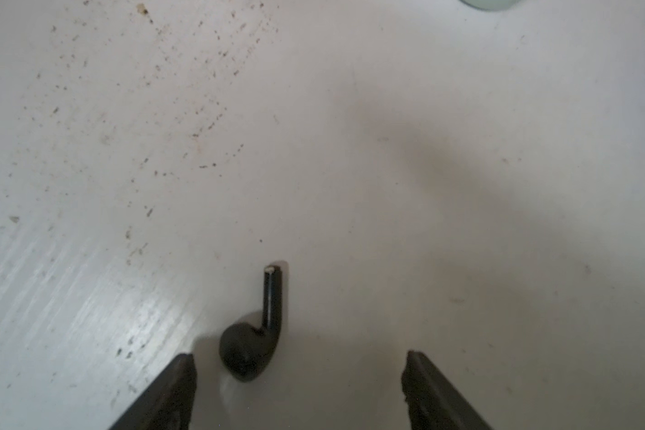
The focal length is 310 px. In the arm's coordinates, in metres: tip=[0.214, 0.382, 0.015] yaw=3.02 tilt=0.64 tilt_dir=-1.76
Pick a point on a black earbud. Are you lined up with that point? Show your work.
Black earbud: pixel (247, 350)
Where the gripper would land if it went straight down: (296, 363)
Gap right in the image ≈ -0.016 m
Gap up in the image ≈ 0.005 m
Image right, in the arm's axes = (cos(yaw), sin(yaw)) = (cos(3.02), sin(3.02)) = (-0.993, 0.121)
Image up, in the arm's axes = (-sin(yaw), cos(yaw)) = (-0.121, -0.993)
Move = gap right × image right + gap up × image up = -0.016 × (-0.993, 0.121) + 0.005 × (-0.121, -0.993) = (0.015, -0.007) m
Target = tip + move = (0.214, 0.382) + (0.015, -0.007) = (0.229, 0.375) m
Distance to move = √(0.015² + (-0.007)²) = 0.017 m
Lined up (within 0.02 m)? 0.017 < 0.02, so yes
